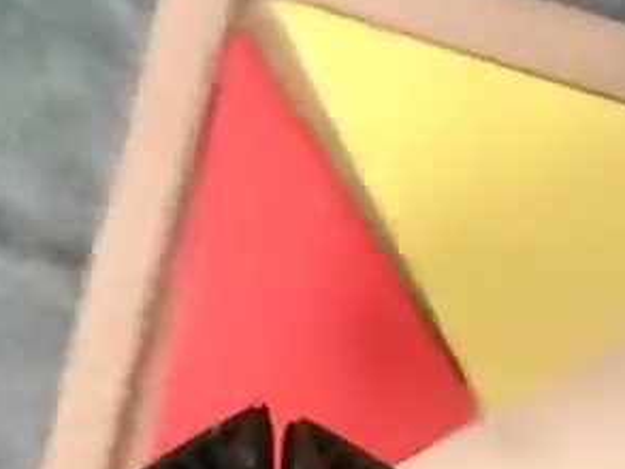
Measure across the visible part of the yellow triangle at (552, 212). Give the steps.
True size ≈ 4.8 cm
Endpoints: (494, 403), (589, 95)
Size in pixels = √((589 - 494)² + (403 - 95)²) = 322 px
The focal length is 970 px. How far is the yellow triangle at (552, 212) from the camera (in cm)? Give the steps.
Distance from the camera = focal length × true size / size in pixels = 970 × 4.8 / 322 = 14.5 cm
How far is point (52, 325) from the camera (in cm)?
15.8
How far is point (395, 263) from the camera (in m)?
0.145
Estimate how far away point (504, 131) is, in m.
0.139
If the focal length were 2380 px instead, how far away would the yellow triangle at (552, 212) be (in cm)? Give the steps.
Distance from the camera = focal length × true size / size in pixels = 2380 × 4.8 / 322 = 35.5 cm
